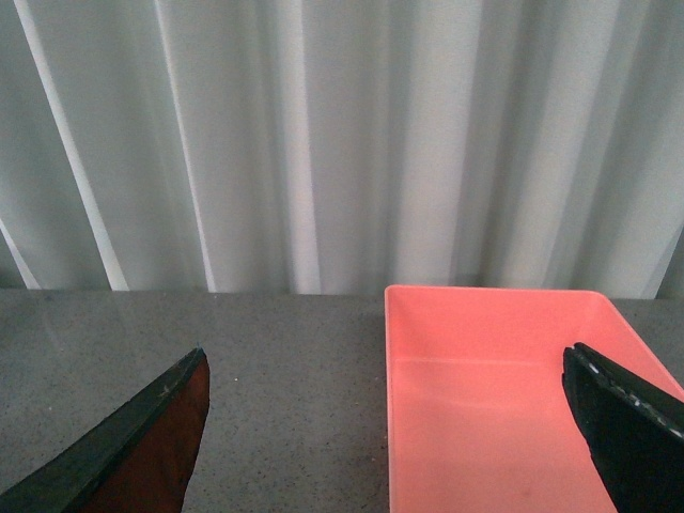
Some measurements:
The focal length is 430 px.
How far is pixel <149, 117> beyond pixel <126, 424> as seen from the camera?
508 millimetres
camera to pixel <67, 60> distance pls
504 millimetres
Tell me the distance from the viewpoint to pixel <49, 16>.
479 millimetres
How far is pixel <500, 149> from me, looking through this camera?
576 millimetres
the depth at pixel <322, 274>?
643 millimetres
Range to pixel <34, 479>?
62 millimetres
